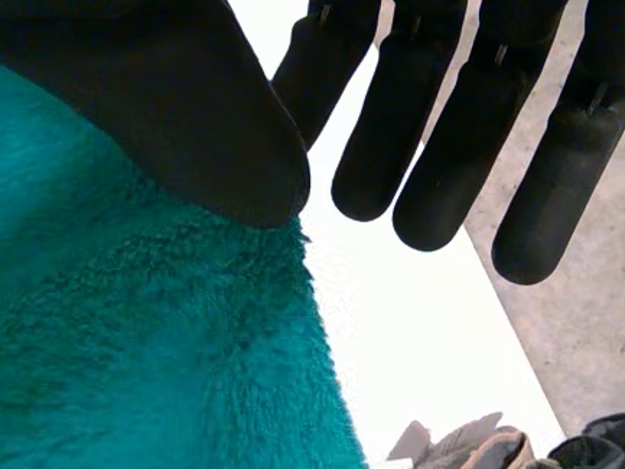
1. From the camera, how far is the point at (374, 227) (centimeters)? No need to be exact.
51
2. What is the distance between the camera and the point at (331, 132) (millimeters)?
529
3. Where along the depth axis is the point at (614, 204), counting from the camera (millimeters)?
565
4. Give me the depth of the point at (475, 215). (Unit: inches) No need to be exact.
26
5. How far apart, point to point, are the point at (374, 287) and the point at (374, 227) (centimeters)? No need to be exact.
7
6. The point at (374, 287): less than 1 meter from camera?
yes
